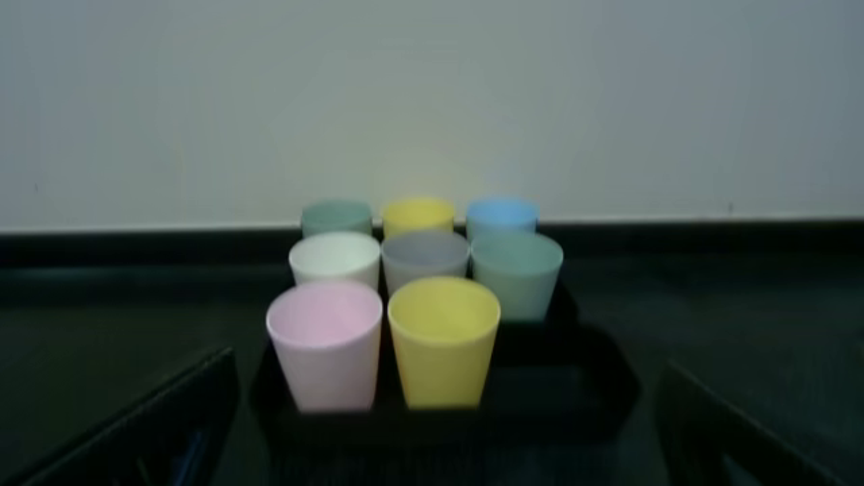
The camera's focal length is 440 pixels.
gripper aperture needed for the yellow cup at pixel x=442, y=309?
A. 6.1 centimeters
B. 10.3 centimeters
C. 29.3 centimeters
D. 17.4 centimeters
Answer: A
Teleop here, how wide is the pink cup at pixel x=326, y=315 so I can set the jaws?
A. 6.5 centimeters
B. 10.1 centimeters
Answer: A
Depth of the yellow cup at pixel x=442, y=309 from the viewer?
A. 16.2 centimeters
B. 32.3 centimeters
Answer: B
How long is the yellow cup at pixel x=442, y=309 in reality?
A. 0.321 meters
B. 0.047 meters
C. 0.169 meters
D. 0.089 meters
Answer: D
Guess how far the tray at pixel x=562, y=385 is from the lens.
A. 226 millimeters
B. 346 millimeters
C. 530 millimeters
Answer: B
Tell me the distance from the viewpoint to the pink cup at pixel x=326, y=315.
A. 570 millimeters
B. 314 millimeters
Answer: B
